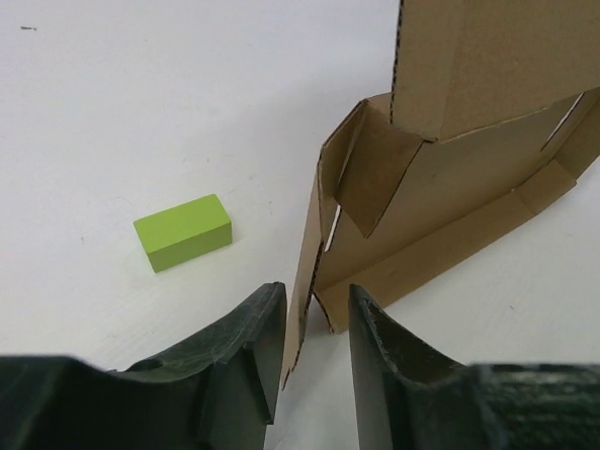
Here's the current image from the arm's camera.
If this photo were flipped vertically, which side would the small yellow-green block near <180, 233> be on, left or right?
left

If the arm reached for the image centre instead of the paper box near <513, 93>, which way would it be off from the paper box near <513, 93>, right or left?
left

